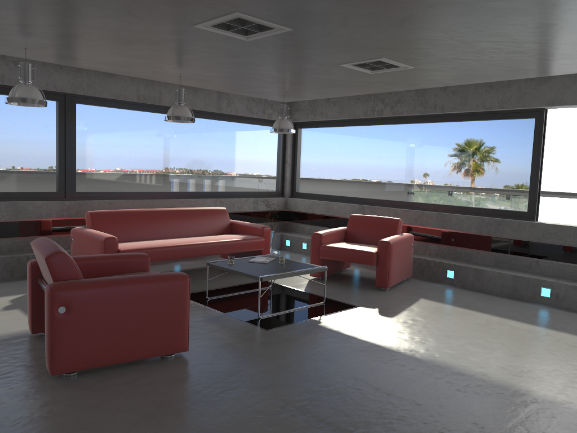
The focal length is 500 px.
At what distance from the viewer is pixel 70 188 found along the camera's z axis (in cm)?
710

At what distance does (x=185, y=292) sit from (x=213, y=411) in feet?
3.53

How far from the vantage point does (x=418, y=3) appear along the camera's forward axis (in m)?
3.27

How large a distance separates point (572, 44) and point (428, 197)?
13.0 feet

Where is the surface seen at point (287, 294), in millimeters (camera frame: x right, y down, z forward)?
(-17, 957, 6172)

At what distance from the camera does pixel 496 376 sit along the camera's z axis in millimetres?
3868

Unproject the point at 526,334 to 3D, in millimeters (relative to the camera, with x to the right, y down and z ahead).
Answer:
(2354, 1164, 4952)

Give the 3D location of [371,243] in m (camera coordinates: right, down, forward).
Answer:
(1.21, 0.39, 7.32)

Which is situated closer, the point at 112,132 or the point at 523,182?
the point at 523,182

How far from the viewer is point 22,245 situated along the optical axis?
6662 millimetres

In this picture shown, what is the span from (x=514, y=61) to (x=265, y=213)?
5.68 meters

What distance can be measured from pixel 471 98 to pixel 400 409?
521 centimetres

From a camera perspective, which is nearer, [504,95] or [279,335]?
[279,335]

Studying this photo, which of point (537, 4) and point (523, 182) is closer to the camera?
point (537, 4)

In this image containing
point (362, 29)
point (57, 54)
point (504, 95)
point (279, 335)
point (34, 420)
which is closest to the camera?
point (34, 420)

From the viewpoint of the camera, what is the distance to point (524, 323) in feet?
17.4

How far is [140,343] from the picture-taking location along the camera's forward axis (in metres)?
3.77

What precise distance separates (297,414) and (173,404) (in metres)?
0.80

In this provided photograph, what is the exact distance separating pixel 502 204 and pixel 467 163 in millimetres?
794

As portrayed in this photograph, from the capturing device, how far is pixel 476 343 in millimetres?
4623

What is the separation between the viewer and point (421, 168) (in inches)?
314

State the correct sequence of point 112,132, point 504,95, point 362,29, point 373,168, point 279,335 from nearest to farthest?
1. point 362,29
2. point 279,335
3. point 504,95
4. point 112,132
5. point 373,168

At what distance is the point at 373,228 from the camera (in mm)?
7346
